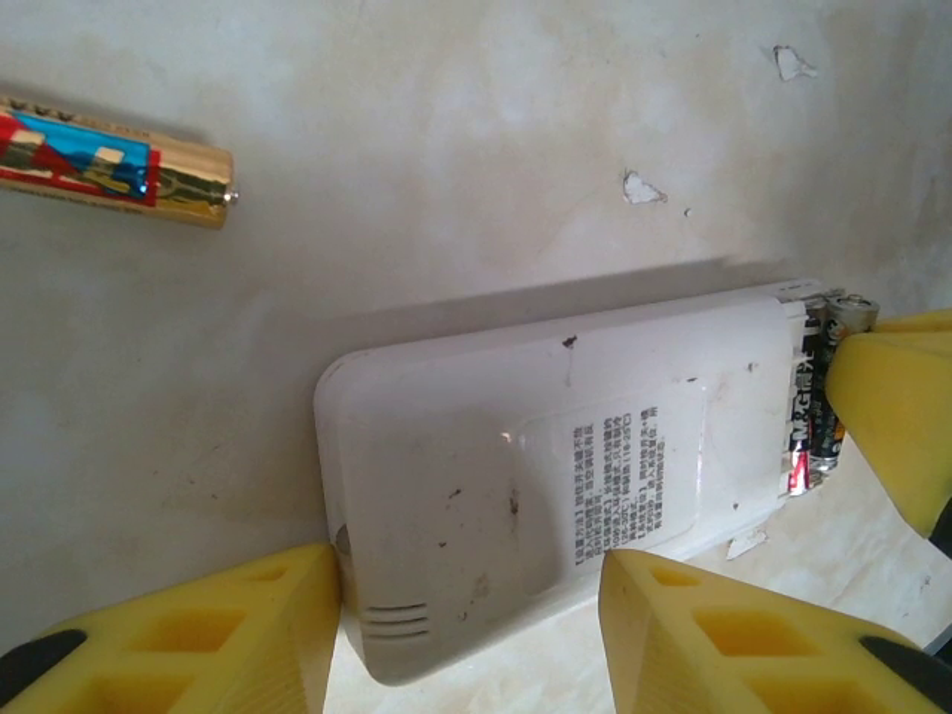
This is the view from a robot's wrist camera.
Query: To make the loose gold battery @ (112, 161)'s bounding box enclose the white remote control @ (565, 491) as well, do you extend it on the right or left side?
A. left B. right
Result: B. right
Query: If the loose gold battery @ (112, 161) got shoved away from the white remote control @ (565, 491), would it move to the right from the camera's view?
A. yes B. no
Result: B. no
